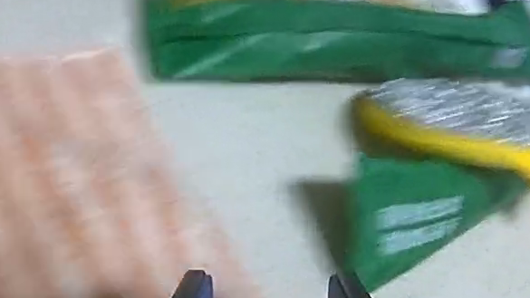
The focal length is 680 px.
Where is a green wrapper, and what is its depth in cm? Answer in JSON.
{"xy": [207, 33], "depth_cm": 30.4}
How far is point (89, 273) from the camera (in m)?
0.21
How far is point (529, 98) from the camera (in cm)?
35.0
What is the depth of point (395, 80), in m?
0.34
